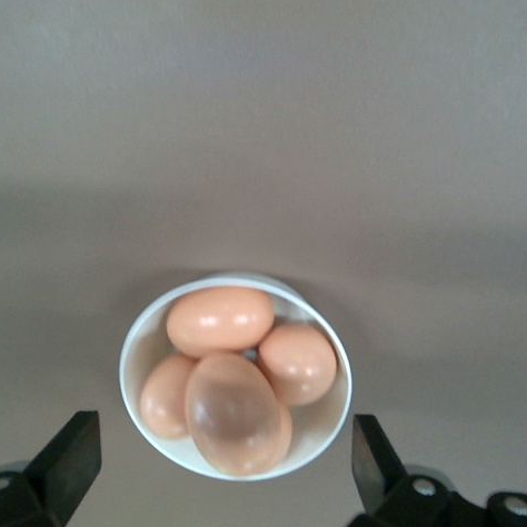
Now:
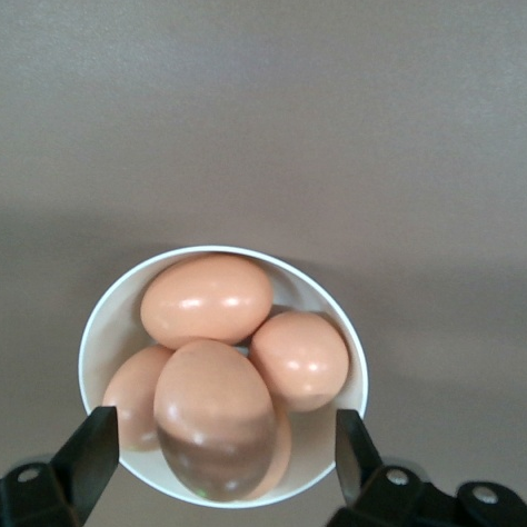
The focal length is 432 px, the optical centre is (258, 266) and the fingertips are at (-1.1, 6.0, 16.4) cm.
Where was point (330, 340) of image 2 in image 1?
[322, 349]
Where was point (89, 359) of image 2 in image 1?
[127, 368]
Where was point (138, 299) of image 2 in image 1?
[164, 317]
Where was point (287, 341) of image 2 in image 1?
[287, 351]
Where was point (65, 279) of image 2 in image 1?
[98, 298]
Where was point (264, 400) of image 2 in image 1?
[270, 400]
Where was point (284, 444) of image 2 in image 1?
[286, 429]
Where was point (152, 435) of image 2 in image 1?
[182, 428]
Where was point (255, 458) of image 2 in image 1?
[266, 444]
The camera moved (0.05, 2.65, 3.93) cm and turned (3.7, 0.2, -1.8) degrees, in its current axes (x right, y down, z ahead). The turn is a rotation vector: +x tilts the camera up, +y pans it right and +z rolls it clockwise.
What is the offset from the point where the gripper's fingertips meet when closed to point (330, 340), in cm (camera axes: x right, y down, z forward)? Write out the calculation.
In image 1: (322, 349)
Lens distortion: small
With the camera's turn undone = (322, 349) rotated by (-3.7, -0.2, 1.8) degrees = (318, 380)
Disparity in y = 380 - 340 = 40 px
Pixels from centre = 380 - 266 = 114 px
Depth = (focal length * move down - pixels from centre * move ahead) / disparity = (432 * 2.65 - 114 * 3.93) / 40 = (1144.8 - 448.02) / 40 = 696.78 / 40 = 17.4 cm
Right of the camera = (x - centre x) * depth / focal length = (330 - 258) * 17.4 / 432 = 2.9 cm
Down from the camera = (y - centre y) * depth / focal length = (340 - 266) * 17.4 / 432 = 3.0 cm
Offset = (right, down, depth) - fingertips = (2.9, 3.0, 17.4) - (-1.1, 6.0, 16.4) = (4.0, -3.0, 1.0) cm
Is that point where the fingertips would close? no
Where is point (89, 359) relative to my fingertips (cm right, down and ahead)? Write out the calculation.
In image 1: (127, 368)
Lens distortion: small
With the camera's turn undone = (127, 368) rotated by (-3.7, -0.2, 1.8) degrees = (119, 394)
Disparity in y = 394 - 359 = 35 px
Pixels from centre = 394 - 266 = 128 px
Depth = (focal length * move down - pixels from centre * move ahead) / disparity = (432 * 2.65 - 128 * 3.93) / 35 = (1144.8 - 503.04) / 35 = 641.76 / 35 = 18.3 cm
Right of the camera = (x - centre x) * depth / focal length = (89 - 258) * 18.3 / 432 = -7.2 cm
Down from the camera = (y - centre y) * depth / focal length = (359 - 266) * 18.3 / 432 = 3.9 cm
Offset = (right, down, depth) - fingertips = (-7.2, 3.9, 18.3) - (-1.1, 6.0, 16.4) = (-6.1, -2.1, 1.9) cm
Is that point where the fingertips would close? no
